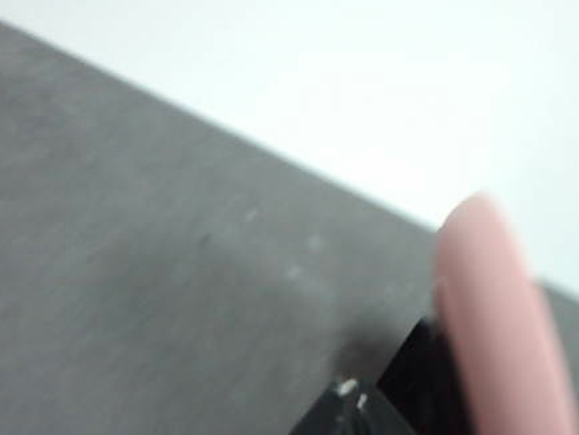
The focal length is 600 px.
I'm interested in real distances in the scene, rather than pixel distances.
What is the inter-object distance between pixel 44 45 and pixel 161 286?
1.367 feet

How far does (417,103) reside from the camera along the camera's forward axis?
27.27 inches

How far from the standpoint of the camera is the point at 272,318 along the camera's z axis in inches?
16.81

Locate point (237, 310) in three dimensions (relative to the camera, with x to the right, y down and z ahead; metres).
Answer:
(-0.036, 0.064, 0.418)

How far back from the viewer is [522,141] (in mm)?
698

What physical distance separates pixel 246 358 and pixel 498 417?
7.53 inches

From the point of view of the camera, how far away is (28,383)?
292mm

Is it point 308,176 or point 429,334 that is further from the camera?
point 308,176

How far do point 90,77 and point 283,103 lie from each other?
0.205m

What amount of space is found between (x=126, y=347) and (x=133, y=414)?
48mm

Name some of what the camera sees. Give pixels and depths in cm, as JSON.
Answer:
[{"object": "round pink plastic plate", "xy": [514, 389], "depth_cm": 21.5}, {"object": "grey table", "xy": [116, 309], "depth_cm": 36.5}]

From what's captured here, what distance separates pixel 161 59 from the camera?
70.0 centimetres

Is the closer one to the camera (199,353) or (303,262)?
(199,353)

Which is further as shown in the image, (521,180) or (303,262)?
(521,180)

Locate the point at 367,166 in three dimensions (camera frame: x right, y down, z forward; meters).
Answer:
(0.094, -0.061, 0.729)

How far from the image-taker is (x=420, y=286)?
1.937 feet

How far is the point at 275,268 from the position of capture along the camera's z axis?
1.621ft

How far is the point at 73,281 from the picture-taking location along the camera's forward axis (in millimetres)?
372
